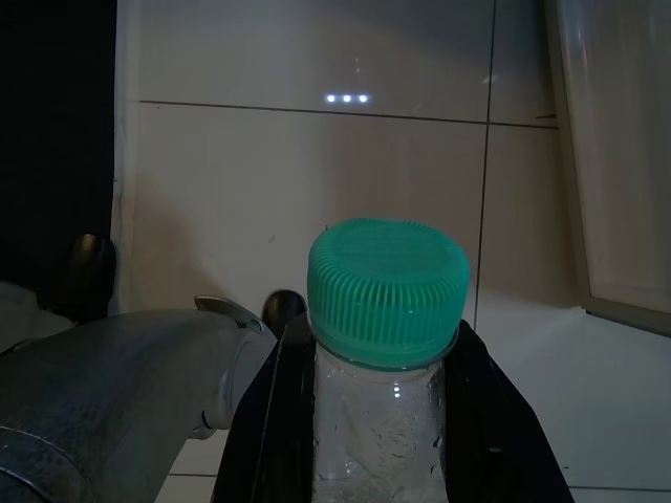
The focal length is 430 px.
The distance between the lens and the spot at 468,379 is 0.074 m.
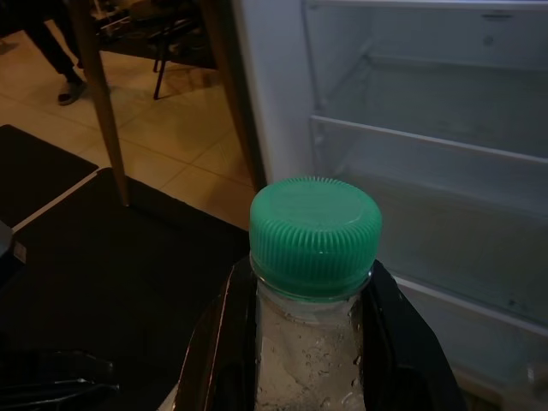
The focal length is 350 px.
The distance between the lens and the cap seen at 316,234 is 0.067 m.
